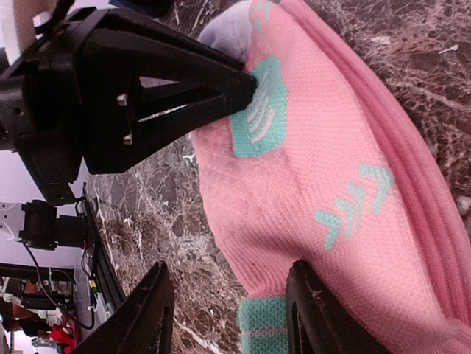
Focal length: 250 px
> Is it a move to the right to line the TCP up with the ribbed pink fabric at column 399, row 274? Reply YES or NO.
YES
